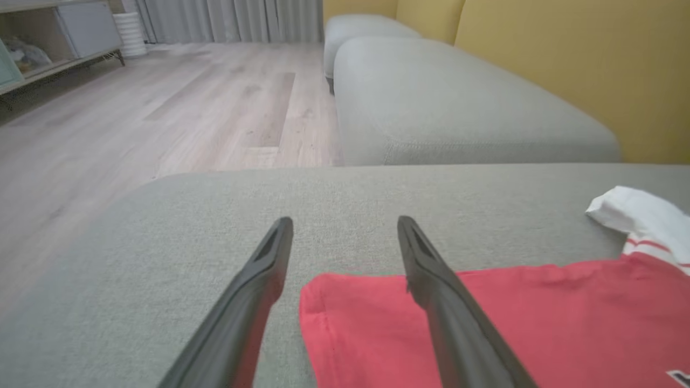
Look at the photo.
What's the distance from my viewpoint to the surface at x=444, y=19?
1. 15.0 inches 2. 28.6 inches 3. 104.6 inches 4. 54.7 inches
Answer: 4.
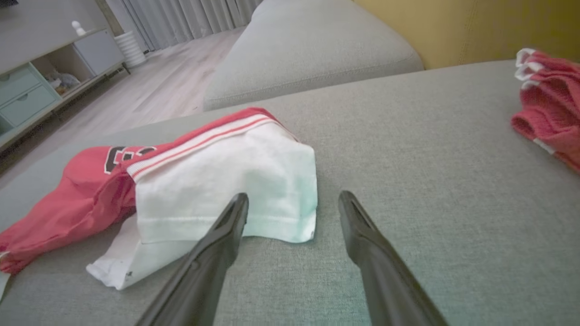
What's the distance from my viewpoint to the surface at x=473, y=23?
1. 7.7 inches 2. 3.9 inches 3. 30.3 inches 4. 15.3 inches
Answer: 4.
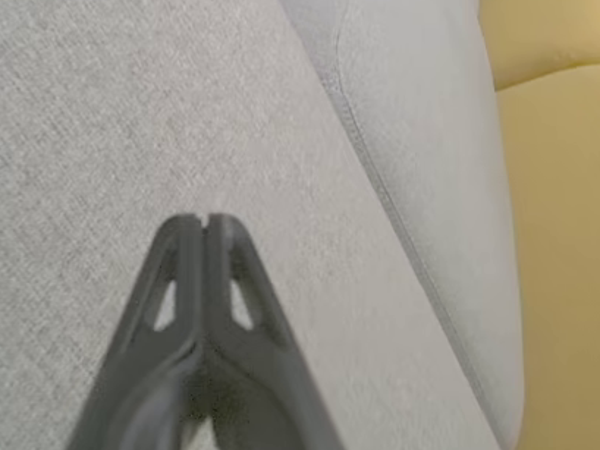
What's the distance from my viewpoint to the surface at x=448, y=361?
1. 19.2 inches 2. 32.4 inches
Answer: 1.
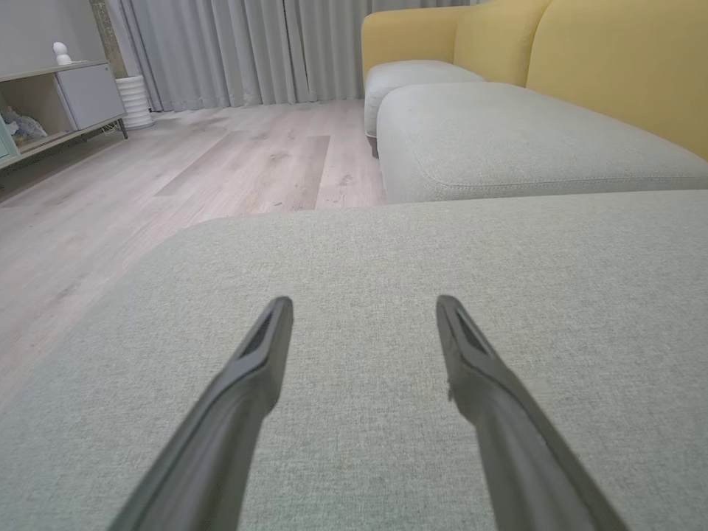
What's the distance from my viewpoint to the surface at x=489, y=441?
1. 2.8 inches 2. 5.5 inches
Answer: 1.
